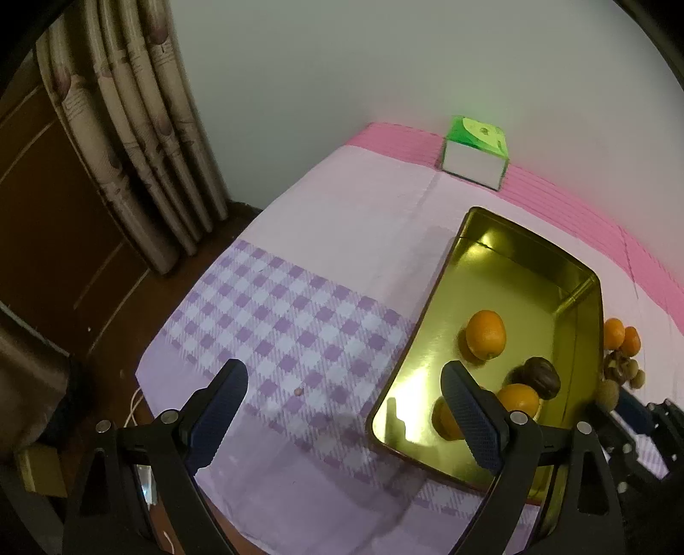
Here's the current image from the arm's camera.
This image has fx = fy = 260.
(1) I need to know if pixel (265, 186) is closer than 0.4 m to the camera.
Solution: no
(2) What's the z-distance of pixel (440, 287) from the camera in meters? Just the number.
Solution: 0.236
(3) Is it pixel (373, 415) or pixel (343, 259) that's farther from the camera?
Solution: pixel (343, 259)
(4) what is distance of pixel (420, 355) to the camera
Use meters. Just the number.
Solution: 0.202
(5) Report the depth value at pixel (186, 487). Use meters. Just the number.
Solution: 0.040
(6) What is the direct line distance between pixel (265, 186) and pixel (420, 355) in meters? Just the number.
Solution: 0.812
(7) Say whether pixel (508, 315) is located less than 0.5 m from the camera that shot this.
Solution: yes
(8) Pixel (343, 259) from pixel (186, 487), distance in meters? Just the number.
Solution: 0.234
